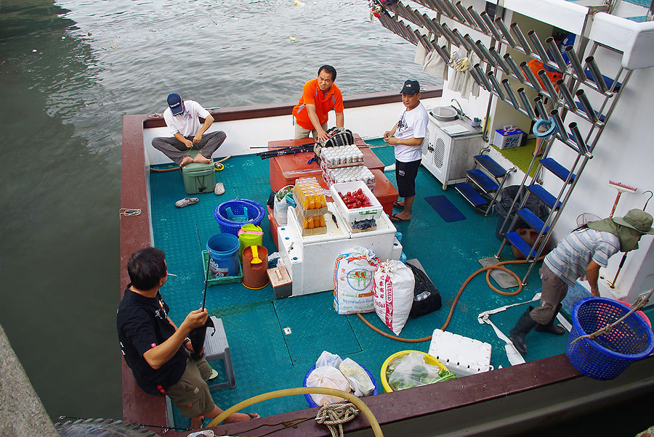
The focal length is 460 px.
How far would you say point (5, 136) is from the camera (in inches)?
372

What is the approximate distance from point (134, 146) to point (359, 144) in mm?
2935

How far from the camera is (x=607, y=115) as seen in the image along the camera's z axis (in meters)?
3.93

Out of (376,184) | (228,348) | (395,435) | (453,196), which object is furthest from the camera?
(453,196)

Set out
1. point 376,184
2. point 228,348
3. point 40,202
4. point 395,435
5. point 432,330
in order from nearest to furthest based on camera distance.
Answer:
1. point 395,435
2. point 228,348
3. point 432,330
4. point 376,184
5. point 40,202

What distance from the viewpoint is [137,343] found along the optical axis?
265cm

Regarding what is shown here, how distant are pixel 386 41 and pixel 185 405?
15228 mm

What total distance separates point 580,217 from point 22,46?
1621 centimetres

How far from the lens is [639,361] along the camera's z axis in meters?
3.69

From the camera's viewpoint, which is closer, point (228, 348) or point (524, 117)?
point (228, 348)

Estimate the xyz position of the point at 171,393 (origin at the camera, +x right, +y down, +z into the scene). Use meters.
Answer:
(-1.00, 1.13, 2.96)

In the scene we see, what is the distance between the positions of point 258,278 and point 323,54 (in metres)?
11.7

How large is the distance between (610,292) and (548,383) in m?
1.61

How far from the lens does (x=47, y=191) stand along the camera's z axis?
7930 millimetres

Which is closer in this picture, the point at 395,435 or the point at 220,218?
the point at 395,435

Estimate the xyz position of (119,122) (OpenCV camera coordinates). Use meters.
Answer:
(-4.76, -2.21, 10.52)

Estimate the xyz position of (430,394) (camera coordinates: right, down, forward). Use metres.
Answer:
(0.70, 1.19, 3.08)

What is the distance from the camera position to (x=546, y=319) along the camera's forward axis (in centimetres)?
397

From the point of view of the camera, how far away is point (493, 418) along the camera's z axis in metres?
3.36

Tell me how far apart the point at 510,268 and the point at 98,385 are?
15.0ft

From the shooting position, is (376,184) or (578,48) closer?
(578,48)

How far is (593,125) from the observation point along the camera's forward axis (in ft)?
13.7

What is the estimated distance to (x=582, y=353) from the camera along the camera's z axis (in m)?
3.21
